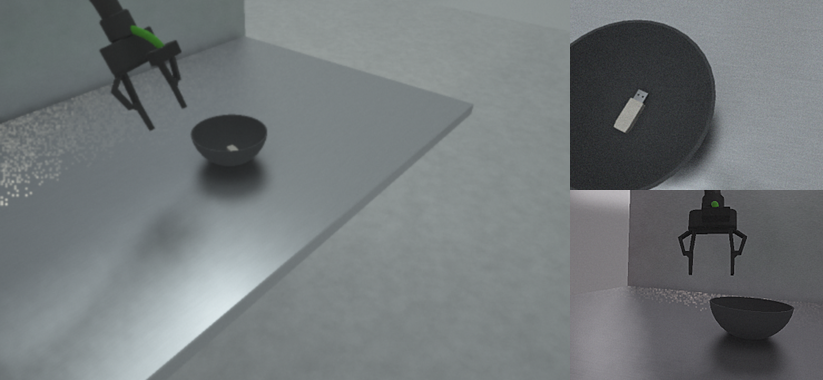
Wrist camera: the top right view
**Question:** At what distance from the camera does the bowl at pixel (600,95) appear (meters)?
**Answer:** 0.233

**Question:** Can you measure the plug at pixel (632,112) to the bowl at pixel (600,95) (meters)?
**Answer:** 0.041

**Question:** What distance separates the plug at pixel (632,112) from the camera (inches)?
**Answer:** 8.8

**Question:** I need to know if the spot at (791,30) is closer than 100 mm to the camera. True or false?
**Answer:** False.

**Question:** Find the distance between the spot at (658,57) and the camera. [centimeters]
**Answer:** 23.0

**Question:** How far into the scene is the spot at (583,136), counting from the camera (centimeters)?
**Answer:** 21.1

